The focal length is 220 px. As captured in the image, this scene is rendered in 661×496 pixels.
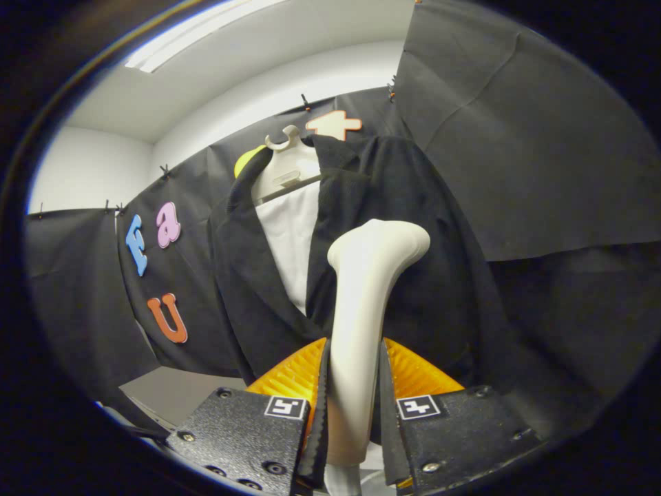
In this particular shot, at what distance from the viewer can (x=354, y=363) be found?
0.108 m

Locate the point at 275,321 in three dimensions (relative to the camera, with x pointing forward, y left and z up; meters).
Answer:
(0.287, 0.078, -0.115)

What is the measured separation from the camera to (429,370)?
0.085 metres

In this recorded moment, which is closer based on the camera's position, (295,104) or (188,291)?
(295,104)

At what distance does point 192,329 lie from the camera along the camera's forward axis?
2.824 feet

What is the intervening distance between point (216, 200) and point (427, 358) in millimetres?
892

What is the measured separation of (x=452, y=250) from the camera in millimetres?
236

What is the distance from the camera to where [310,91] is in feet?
2.392

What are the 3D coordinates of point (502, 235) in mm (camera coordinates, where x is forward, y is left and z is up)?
(332, -329, 30)

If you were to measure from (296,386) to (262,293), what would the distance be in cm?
21.0

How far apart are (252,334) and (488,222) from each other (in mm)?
491

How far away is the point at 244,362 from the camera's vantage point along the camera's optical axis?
344 mm

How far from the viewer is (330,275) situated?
0.259 m

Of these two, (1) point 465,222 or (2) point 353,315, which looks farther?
(1) point 465,222

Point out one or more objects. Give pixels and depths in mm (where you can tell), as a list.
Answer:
- cream garment steamer (365,289)
- white panel (292,235): 293 mm
- black jacket (402,187): 253 mm
- pale hanger (286,155)

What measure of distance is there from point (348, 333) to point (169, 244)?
1.069 metres

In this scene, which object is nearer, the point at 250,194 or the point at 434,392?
the point at 434,392

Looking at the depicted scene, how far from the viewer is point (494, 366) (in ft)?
0.659
